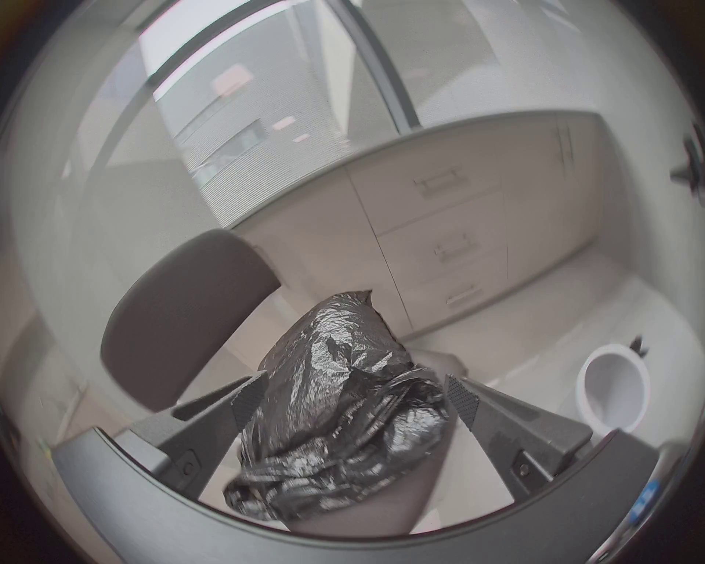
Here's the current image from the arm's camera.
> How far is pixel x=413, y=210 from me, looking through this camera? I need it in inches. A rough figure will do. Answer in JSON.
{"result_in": 20}
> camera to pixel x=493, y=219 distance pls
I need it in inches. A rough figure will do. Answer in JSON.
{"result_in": 21}
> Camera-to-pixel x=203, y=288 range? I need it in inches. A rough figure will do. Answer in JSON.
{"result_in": 12}
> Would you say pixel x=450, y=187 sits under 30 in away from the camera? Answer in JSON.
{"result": true}
